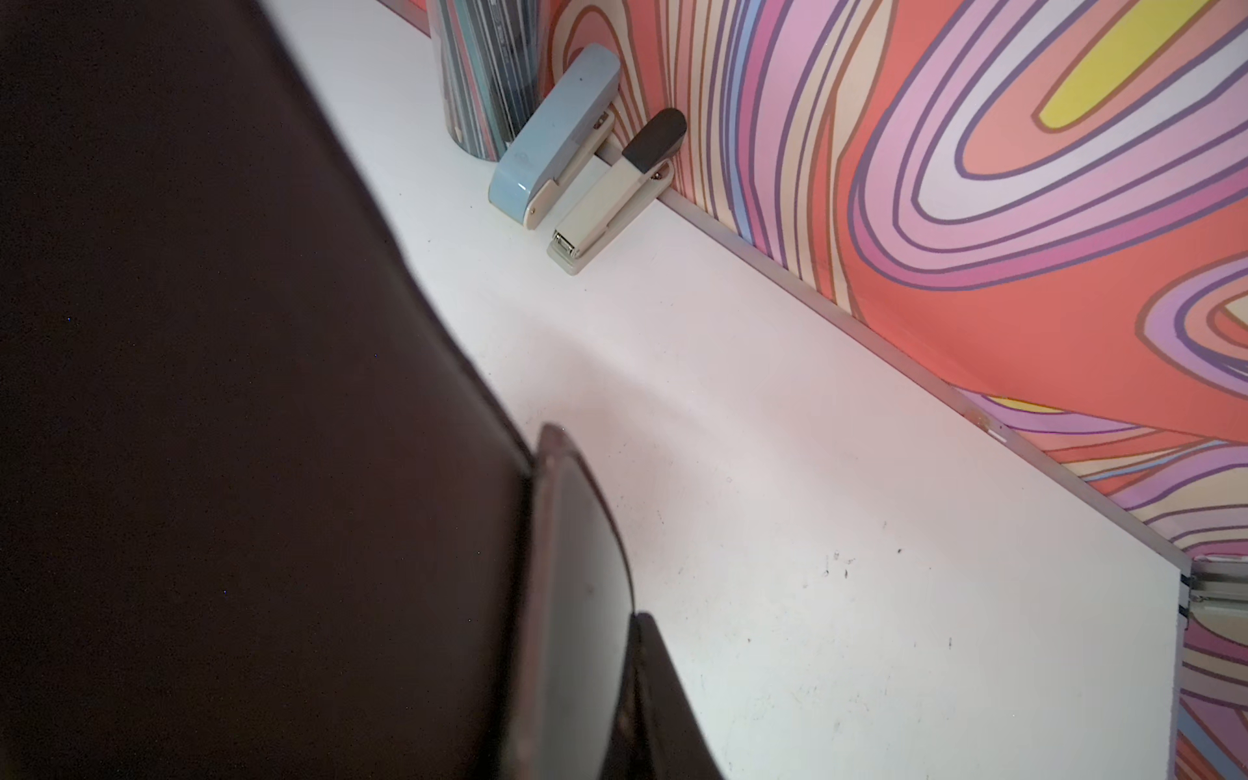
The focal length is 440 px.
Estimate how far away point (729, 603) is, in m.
0.328
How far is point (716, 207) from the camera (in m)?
0.441
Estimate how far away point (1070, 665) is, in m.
0.365
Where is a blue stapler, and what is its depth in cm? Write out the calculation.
Location: (569, 125)
Opposite edges: (503, 211), (619, 61)
Span in the image = √((619 − 503)² + (211 − 61)²) = 190 px
True span ≈ 15.5 cm
Depth = focal length × true span ÷ span in the image = 440 × 15.5 ÷ 190 = 35.9 cm
